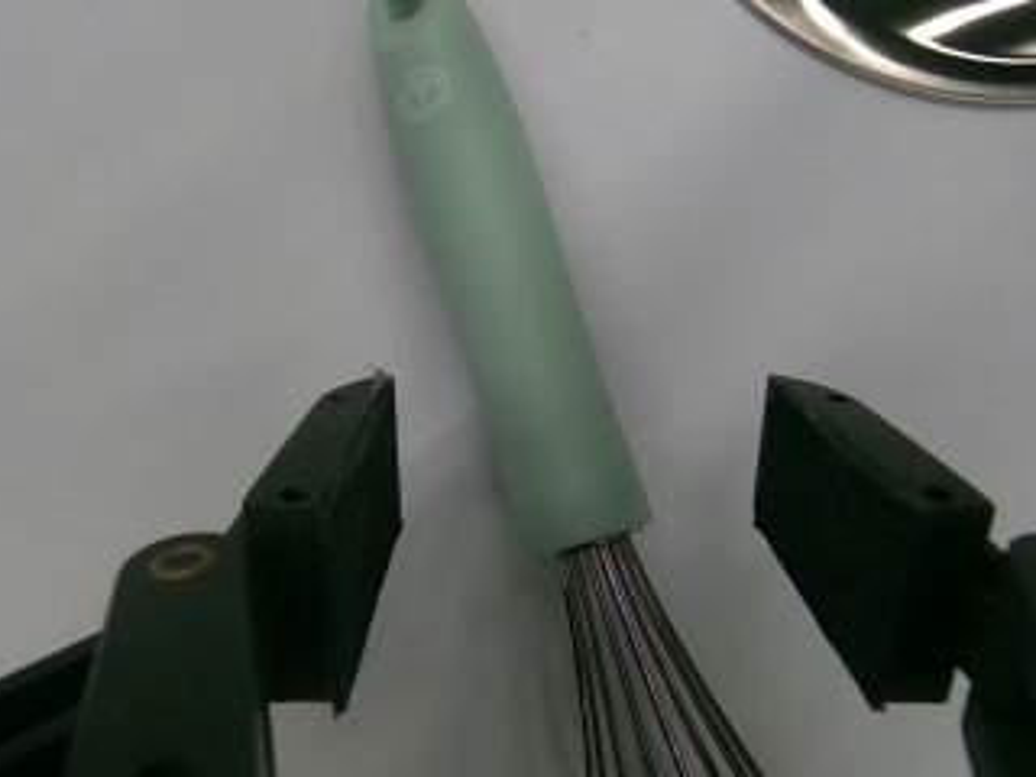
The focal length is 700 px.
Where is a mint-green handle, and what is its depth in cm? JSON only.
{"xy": [577, 503], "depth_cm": 10.9}
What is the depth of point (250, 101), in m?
0.15
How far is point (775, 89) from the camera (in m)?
0.15
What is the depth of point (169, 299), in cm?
14.2
